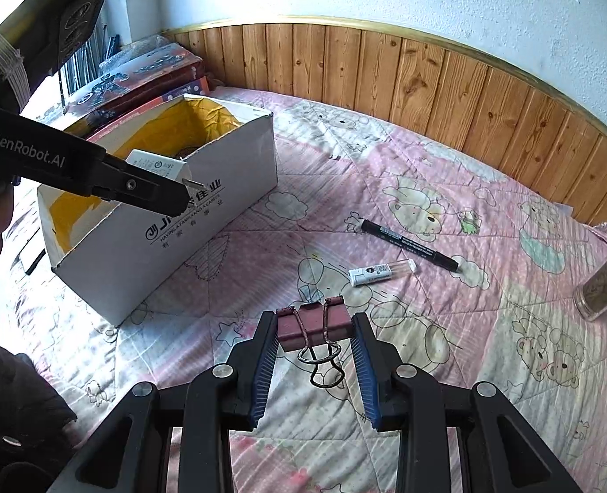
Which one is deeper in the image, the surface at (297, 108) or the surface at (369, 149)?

the surface at (297, 108)

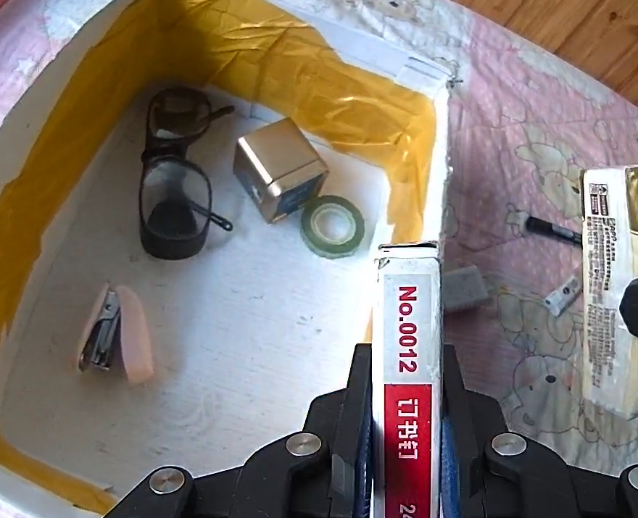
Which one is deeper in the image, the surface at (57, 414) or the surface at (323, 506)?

the surface at (57, 414)

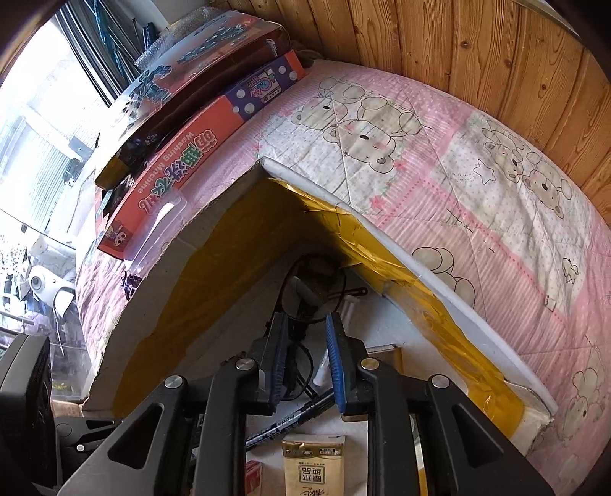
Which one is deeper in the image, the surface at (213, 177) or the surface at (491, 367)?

the surface at (213, 177)

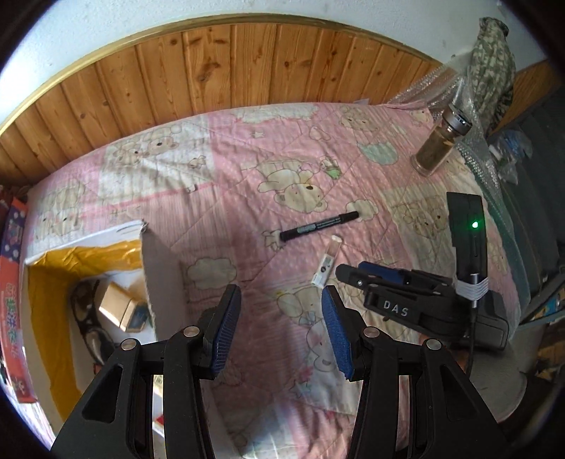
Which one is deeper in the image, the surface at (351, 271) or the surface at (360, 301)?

the surface at (360, 301)

